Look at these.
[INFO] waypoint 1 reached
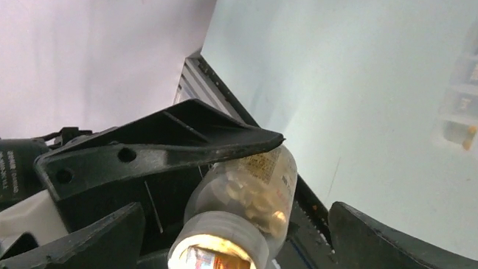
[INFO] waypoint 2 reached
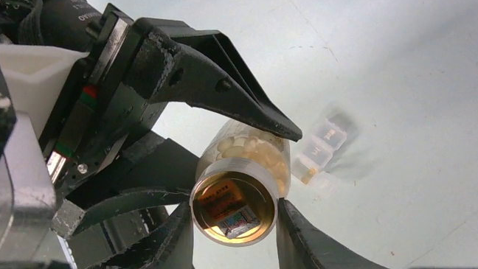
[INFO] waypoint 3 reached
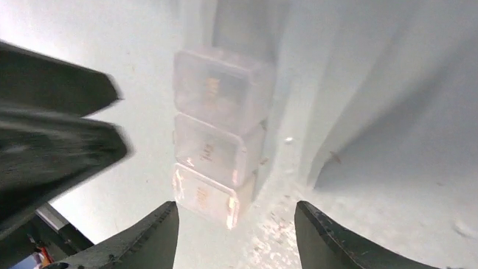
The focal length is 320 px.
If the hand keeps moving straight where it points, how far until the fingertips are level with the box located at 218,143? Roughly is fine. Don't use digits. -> Nineteen millimetres
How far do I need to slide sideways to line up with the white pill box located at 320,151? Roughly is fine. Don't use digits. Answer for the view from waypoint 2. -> One hundred eleven millimetres right
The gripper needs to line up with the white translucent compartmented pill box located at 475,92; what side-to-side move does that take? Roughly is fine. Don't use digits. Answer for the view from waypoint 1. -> Two hundred twenty-seven millimetres right
